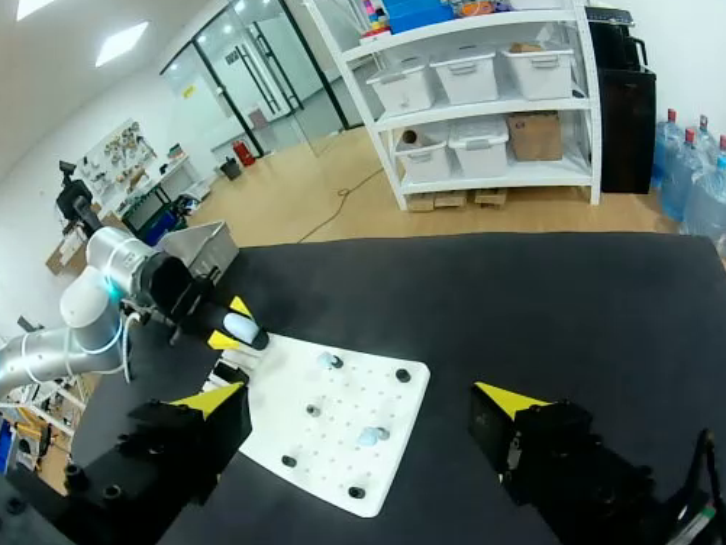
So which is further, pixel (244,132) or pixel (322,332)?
pixel (244,132)

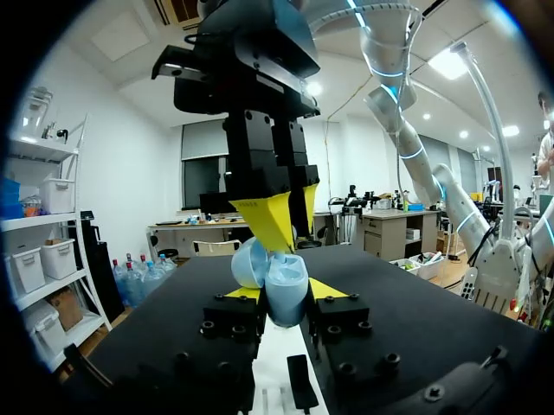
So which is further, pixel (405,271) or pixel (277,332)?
pixel (405,271)

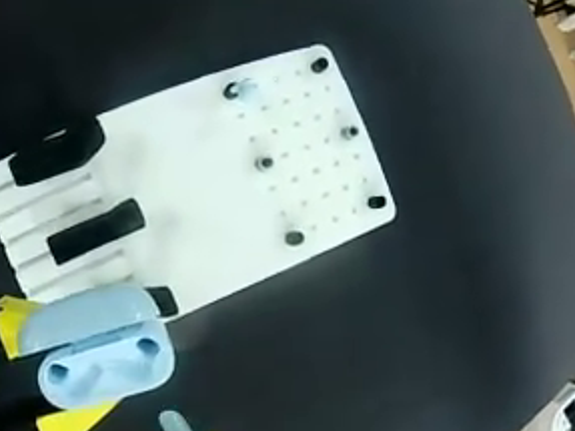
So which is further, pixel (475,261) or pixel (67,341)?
pixel (475,261)

